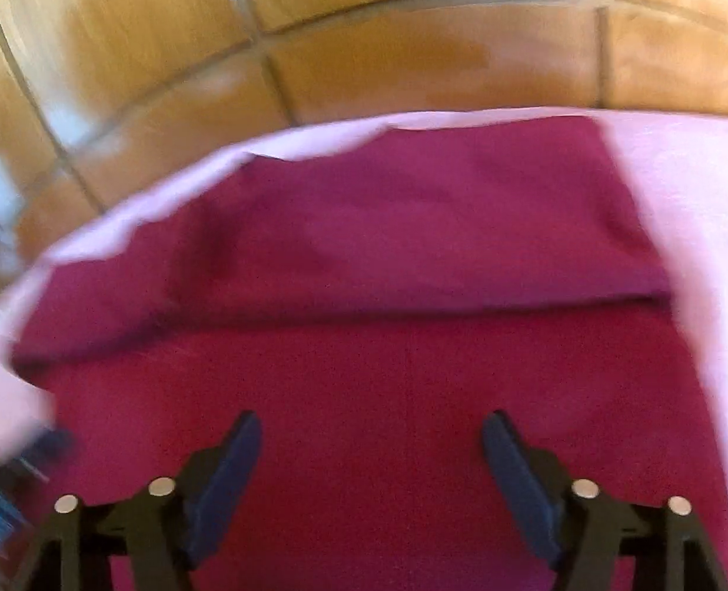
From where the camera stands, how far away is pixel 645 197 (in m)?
0.181

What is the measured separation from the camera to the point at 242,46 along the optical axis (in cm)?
30.9

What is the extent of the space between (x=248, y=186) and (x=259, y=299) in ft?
0.387

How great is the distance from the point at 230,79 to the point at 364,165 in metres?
0.252

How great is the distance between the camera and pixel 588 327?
0.130 meters

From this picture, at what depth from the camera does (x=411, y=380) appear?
0.451ft

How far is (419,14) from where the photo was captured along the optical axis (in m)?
0.283

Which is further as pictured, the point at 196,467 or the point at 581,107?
the point at 581,107

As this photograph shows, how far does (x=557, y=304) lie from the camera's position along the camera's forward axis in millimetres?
139

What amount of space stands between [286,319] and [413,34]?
1.052 ft

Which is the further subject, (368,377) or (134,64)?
(134,64)

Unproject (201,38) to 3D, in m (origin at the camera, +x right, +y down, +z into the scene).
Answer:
(-0.176, -0.287, 0.295)

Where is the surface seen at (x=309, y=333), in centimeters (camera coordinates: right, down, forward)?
(-2.5, 1.7, 16.4)

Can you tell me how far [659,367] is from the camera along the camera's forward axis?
10.8 centimetres

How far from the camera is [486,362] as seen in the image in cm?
13.4

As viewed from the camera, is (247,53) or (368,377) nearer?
(368,377)

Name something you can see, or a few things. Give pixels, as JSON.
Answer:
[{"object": "folded band", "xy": [399, 236]}, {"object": "sheet", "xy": [723, 283]}]

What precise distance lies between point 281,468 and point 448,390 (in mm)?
71
